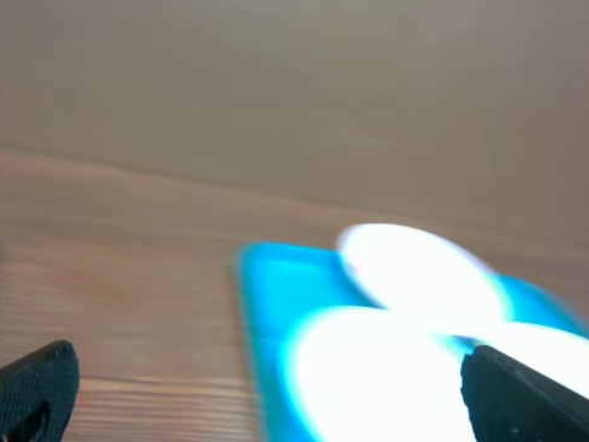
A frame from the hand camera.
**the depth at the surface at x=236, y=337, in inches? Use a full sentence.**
The surface at x=236, y=337 appears at a camera distance of 13.6in.

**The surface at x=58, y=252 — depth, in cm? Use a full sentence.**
Measured from the camera, the surface at x=58, y=252 is 37.3cm away.

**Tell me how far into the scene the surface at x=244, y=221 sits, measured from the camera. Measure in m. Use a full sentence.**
The distance from the camera to the surface at x=244, y=221 is 0.534m.

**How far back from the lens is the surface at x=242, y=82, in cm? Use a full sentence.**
The distance between the lens and the surface at x=242, y=82 is 56.7cm.

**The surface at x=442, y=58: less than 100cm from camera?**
Yes.

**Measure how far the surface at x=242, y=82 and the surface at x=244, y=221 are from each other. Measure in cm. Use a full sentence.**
The straight-line distance between the surface at x=242, y=82 and the surface at x=244, y=221 is 20.1cm.

